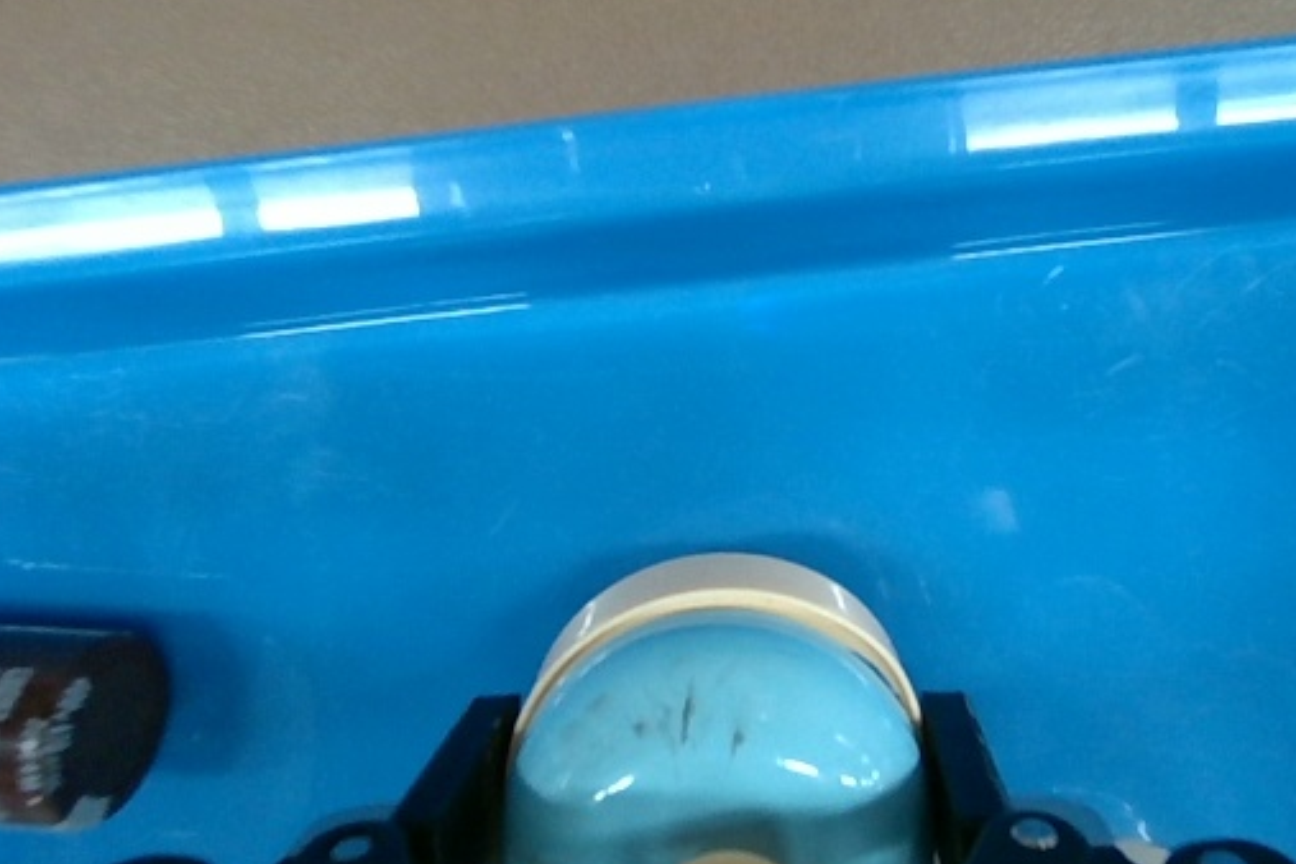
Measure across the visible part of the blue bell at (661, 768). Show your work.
Real span ≈ 5.5 cm
Endpoints: (507, 768), (924, 768)
Span in the image = 924 - 507 = 417 px
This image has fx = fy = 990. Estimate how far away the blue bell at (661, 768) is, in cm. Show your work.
Depth = focal length × real span / span in the image = 990 × 5.5 / 417 = 13.1 cm
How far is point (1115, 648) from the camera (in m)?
0.170
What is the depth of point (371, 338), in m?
0.168
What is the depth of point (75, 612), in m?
0.173
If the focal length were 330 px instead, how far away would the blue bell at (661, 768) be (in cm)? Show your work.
Depth = focal length × real span / span in the image = 330 × 5.5 / 417 = 4.4 cm
